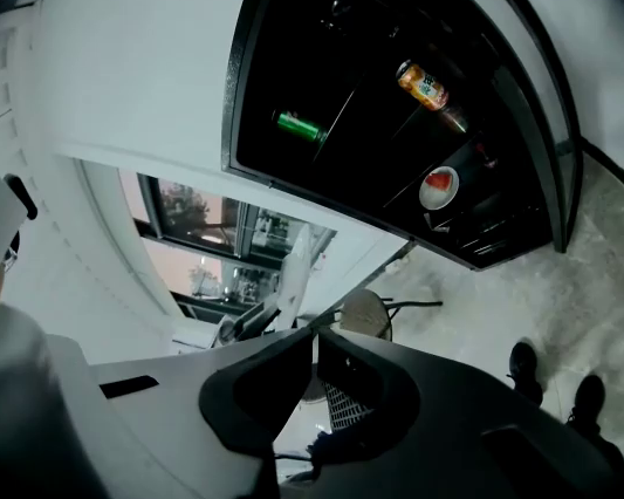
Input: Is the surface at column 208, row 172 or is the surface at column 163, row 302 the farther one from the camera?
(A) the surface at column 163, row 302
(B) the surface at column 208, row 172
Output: A
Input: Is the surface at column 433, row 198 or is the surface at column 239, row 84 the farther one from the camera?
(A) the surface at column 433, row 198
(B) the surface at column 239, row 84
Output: A
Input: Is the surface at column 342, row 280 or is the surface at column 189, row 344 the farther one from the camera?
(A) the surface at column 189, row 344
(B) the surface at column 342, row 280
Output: A
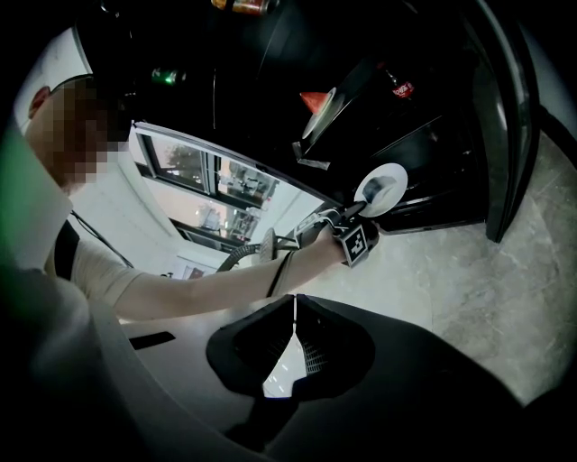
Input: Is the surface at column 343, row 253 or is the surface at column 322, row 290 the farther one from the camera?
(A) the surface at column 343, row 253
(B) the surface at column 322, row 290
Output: B
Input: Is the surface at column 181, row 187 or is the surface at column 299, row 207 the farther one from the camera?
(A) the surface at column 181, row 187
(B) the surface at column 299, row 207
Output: A
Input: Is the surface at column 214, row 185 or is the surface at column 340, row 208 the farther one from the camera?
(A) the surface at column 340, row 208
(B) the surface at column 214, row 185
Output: B
